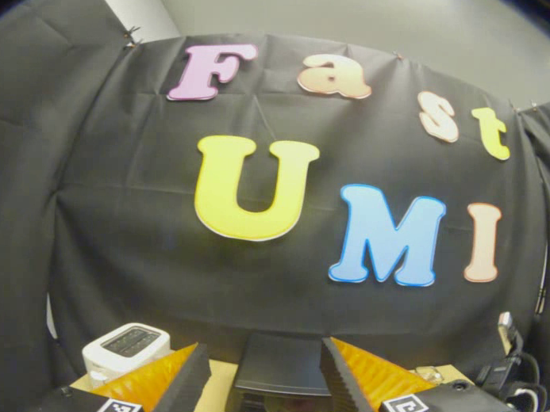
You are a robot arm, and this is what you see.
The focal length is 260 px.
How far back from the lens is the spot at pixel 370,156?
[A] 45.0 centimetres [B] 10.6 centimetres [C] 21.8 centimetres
[A] 45.0 centimetres
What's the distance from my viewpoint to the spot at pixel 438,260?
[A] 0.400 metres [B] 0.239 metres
[A] 0.400 metres
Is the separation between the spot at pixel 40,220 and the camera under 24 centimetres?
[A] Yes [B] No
[B] No
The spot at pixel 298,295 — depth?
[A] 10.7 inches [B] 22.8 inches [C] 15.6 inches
[C] 15.6 inches
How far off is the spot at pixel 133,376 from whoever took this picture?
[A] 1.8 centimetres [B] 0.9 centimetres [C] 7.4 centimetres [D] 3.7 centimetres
[C] 7.4 centimetres
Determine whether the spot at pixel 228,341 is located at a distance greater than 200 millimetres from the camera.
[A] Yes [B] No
[A] Yes
